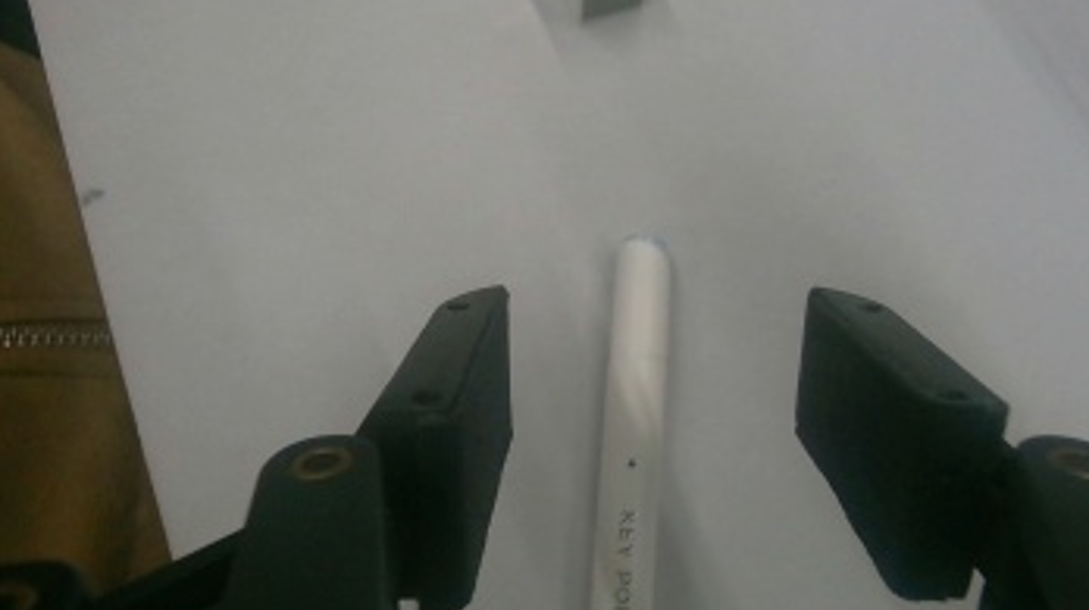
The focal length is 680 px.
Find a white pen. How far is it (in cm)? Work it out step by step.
Pixel: (639, 330)
Edge pixels: (602, 454), (658, 457)
Size in the image = √((658 - 602)² + (457 - 454)²) = 56 px
True size ≈ 1.2 cm
Depth = focal length × true size / size in the image = 680 × 1.2 / 56 = 14.6 cm
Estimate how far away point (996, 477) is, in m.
0.067
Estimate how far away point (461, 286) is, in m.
0.160
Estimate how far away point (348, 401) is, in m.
0.151
